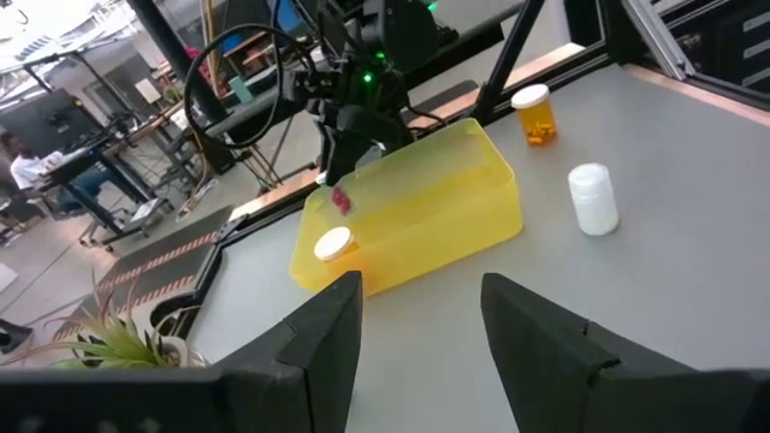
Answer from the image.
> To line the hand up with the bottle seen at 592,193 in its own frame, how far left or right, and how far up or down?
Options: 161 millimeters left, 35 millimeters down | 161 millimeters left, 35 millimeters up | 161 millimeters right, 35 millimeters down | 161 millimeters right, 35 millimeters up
161 millimeters right, 35 millimeters down
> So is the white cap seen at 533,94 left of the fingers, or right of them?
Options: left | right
right
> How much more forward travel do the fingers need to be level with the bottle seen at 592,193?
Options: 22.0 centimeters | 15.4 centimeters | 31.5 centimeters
22.0 centimeters
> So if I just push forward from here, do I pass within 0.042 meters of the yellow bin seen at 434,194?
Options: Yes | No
No
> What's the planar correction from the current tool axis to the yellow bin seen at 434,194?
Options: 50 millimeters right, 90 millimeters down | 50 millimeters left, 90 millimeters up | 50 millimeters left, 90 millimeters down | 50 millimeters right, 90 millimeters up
50 millimeters right, 90 millimeters down
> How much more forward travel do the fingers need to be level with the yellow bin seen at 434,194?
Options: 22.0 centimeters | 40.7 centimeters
40.7 centimeters
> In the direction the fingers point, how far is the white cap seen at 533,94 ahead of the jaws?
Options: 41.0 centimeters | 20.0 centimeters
41.0 centimeters
